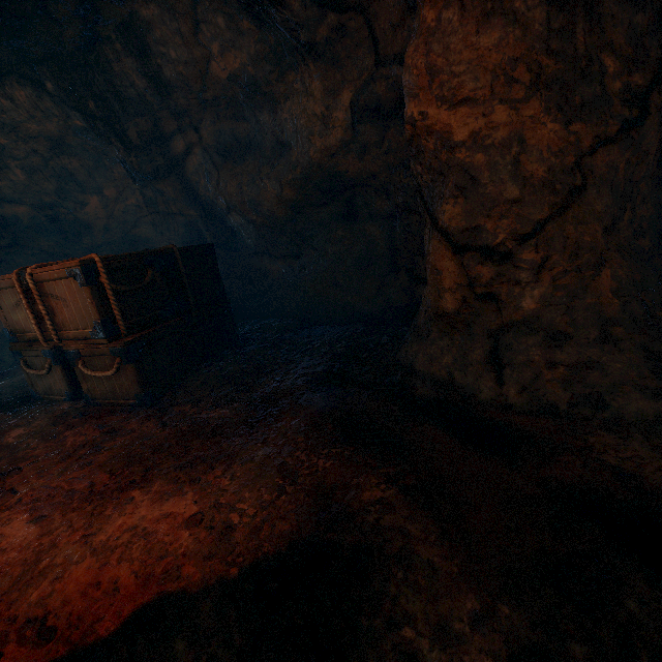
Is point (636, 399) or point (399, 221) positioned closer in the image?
point (636, 399)

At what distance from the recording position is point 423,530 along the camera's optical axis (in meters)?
1.69

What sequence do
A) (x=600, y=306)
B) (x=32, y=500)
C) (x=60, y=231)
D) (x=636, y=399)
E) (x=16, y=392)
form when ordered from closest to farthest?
(x=636, y=399) → (x=600, y=306) → (x=32, y=500) → (x=16, y=392) → (x=60, y=231)

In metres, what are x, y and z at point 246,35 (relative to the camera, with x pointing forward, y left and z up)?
(4.79, 1.22, 4.27)

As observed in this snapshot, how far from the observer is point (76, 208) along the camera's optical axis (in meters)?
7.73

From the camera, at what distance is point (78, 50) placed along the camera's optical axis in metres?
5.46

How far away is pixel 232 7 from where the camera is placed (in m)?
4.53

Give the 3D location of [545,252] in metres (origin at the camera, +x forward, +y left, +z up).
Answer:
(2.41, -1.56, 0.57)

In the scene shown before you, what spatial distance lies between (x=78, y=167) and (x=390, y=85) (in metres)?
7.10

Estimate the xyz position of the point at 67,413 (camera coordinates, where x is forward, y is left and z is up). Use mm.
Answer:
(3943, 3136, -980)

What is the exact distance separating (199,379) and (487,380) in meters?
3.38

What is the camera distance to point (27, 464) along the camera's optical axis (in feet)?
9.94

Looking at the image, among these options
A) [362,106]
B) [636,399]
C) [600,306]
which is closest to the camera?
[636,399]

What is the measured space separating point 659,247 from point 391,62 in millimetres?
3527

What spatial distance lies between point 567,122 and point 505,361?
182 cm

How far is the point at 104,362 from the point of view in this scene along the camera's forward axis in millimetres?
3818

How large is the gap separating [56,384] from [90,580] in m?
3.54

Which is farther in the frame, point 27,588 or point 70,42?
point 70,42

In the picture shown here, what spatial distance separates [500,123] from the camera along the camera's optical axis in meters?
2.43

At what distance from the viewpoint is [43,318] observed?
396 centimetres

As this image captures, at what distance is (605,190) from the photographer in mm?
2594

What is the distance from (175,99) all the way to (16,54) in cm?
234

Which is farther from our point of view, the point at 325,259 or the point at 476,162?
the point at 325,259
